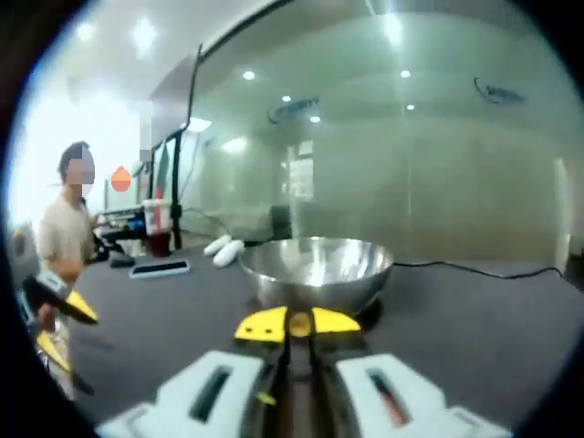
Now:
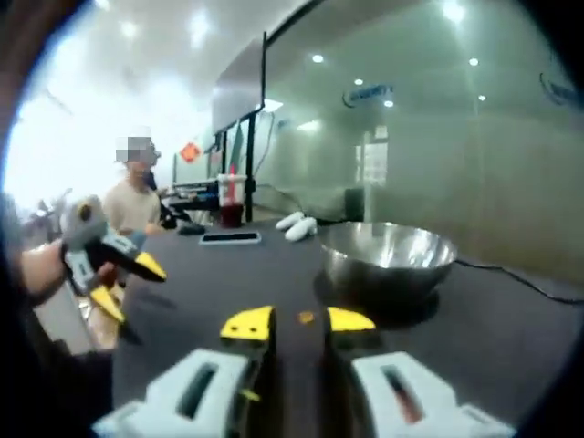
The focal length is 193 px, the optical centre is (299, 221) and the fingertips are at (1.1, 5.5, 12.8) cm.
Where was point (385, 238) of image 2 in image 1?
[313, 253]
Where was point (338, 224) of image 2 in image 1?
[264, 245]
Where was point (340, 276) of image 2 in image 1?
[270, 300]
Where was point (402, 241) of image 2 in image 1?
[332, 253]
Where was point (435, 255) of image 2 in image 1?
[370, 263]
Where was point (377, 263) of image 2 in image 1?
[308, 280]
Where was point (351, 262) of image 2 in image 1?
[280, 283]
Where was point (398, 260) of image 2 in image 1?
[331, 274]
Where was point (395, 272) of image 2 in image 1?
[329, 288]
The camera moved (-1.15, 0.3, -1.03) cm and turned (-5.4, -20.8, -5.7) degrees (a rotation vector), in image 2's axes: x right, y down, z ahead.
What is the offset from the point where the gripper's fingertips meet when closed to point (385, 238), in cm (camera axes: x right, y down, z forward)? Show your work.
In image 1: (313, 253)
Lens distortion: small
Without the rotation = (313, 253) rotated by (5.4, 20.8, 5.7) degrees = (385, 242)
Disparity in y = 242 - 238 = 4 px, too small to triangulate
Depth: about 31.1 cm
Right of the camera: about 15.0 cm
Down from the camera: about 3.1 cm
From the fingertips = (right, down, depth) - fingertips = (15.0, 3.1, 31.1) - (1.1, 5.5, 12.8) = (13.9, -2.4, 18.3) cm
If I closed now, would that point be between the fingertips? no
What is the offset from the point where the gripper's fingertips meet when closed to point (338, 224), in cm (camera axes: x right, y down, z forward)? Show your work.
In image 1: (264, 245)
Lens distortion: small
Without the rotation = (264, 245) rotated by (5.4, 20.8, 5.7) degrees = (333, 226)
Disparity in x = 333 - 338 = -5 px, too small to triangulate
Depth: about 32.0 cm
Right of the camera: about 6.7 cm
Down from the camera: about 0.6 cm
From the fingertips = (right, down, depth) - fingertips = (6.7, 0.6, 32.0) - (1.1, 5.5, 12.8) = (5.6, -4.9, 19.2) cm
If I closed now, would that point be between the fingertips? no
